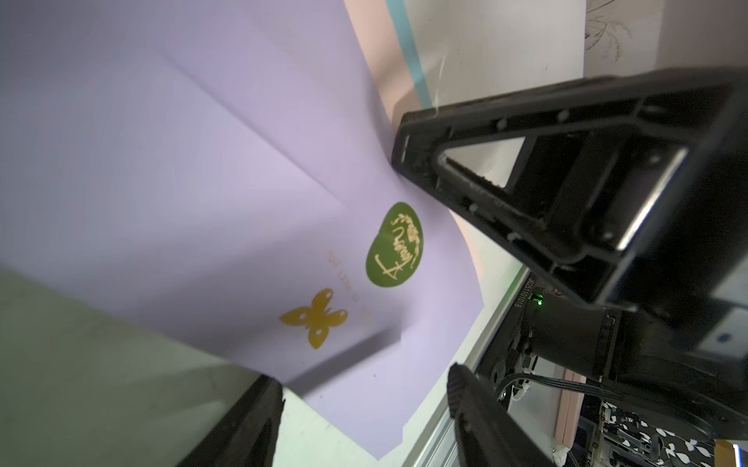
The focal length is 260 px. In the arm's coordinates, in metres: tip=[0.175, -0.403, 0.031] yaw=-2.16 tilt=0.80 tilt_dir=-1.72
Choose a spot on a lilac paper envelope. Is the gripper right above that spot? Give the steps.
Lilac paper envelope: at (162, 162)
Going straight down, the gripper lands at: (335, 351)
Offset right in the picture ≈ -0.051 m
Offset up in the picture ≈ 0.071 m
Picture right, in the arm's axes = (cos(yaw), sin(yaw)) = (cos(-2.16), sin(-2.16)) = (-0.556, -0.831)
Picture up, in the arm's axes = (-sin(yaw), cos(yaw)) = (0.831, -0.556)
Move = offset right * picture right + offset up * picture up = -0.051 * (-0.556, -0.831) + 0.071 * (0.831, -0.556) = (0.087, 0.003) m
Goal = tip + move = (0.175, -0.403) + (0.087, 0.003) = (0.262, -0.400) m
Length of the move = sqrt(0.087^2 + 0.003^2) = 0.087 m
Lined up (within 0.02 m)? 0.087 >= 0.02, so no
